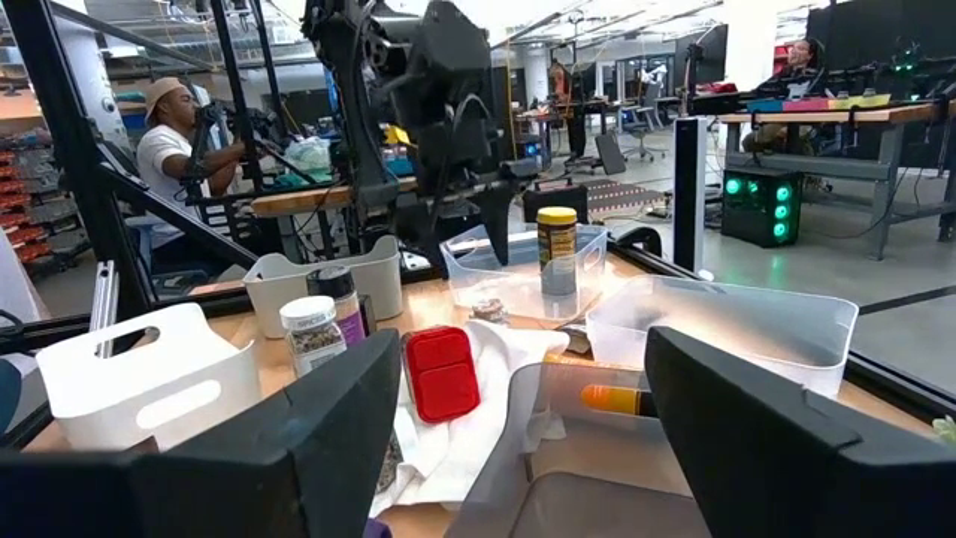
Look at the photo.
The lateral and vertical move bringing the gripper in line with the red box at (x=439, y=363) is 39 millimeters left and 136 millimeters down.
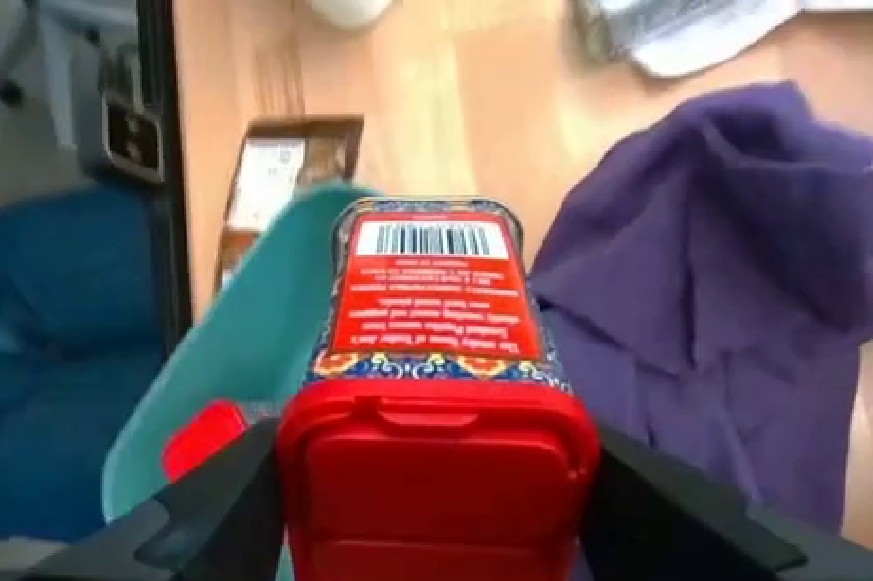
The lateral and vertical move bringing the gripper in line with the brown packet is 52 millimeters left and 32 millimeters up.
